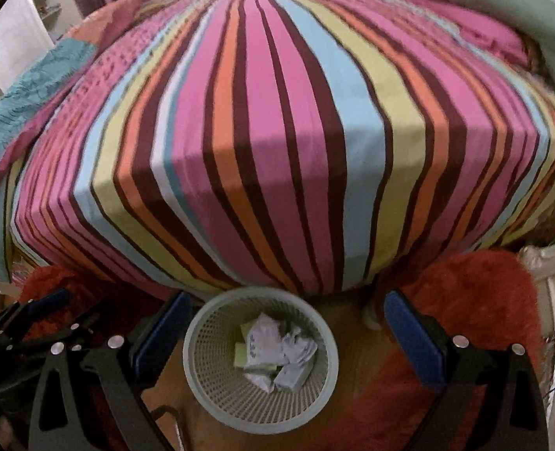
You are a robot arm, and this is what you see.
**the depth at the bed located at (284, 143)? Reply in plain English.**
About 163 millimetres.

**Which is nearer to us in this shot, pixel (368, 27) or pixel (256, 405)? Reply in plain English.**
Pixel (368, 27) is in front.

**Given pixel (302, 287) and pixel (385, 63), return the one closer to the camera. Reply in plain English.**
Pixel (385, 63) is closer to the camera.

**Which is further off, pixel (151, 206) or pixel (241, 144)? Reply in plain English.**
Pixel (151, 206) sits farther back.

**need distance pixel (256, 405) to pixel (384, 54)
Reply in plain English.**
~560 millimetres

